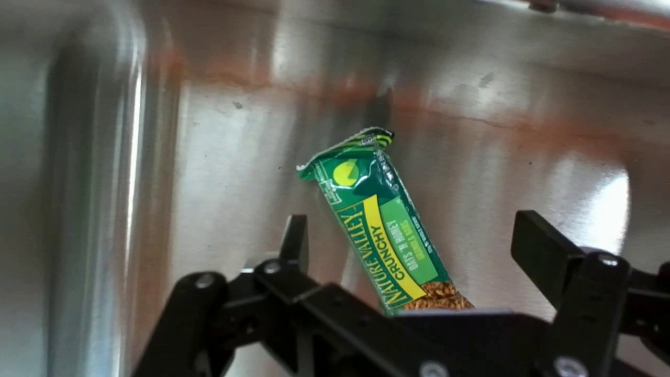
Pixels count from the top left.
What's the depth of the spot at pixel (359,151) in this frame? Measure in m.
Approx. 0.201 metres
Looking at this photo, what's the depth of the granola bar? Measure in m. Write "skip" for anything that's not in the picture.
Approx. 0.205 metres
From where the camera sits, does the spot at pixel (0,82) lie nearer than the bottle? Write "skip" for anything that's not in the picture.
skip
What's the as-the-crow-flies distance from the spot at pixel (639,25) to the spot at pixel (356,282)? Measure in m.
Approx. 0.201 metres
